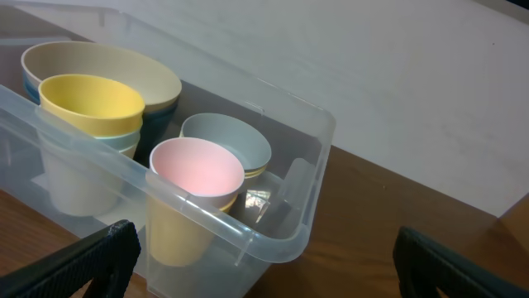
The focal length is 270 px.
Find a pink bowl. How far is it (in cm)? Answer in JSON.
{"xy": [192, 161], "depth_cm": 22.9}
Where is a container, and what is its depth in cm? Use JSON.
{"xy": [259, 237], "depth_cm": 13.5}
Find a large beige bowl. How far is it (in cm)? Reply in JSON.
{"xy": [52, 59], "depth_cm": 30.9}
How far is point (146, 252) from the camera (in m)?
0.200
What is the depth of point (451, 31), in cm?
46.5
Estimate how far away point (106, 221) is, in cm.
20.7
